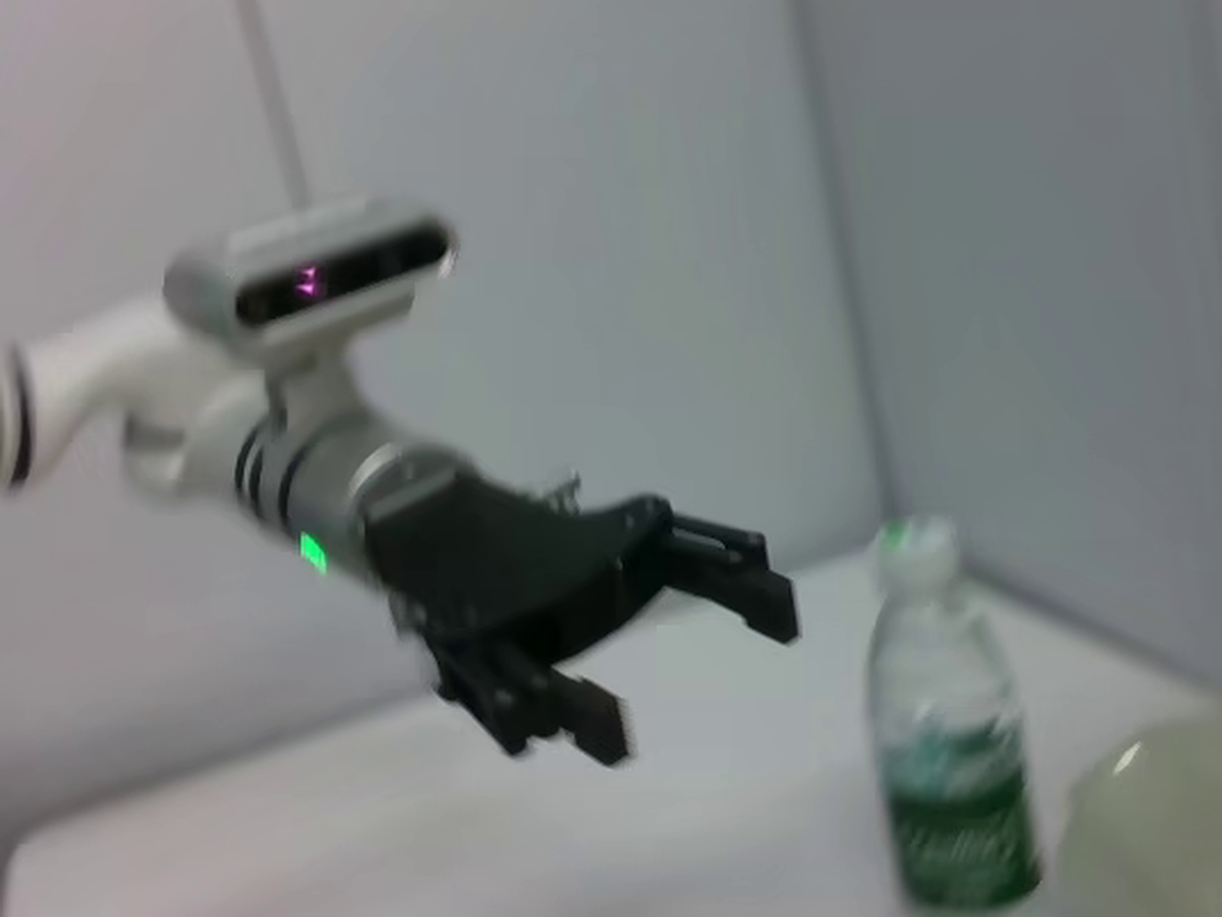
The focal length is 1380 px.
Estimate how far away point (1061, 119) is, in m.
0.711
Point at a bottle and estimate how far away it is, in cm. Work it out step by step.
Pixel: (940, 678)
Edges: (873, 729), (1020, 710)
Span in the image = √((1020 − 873)² + (729 − 710)²) = 148 px
True span ≈ 5.7 cm
Depth = focal length × true span ÷ span in the image = 1380 × 5.7 ÷ 148 = 53.1 cm
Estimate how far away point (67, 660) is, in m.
0.818
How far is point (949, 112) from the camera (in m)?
0.806
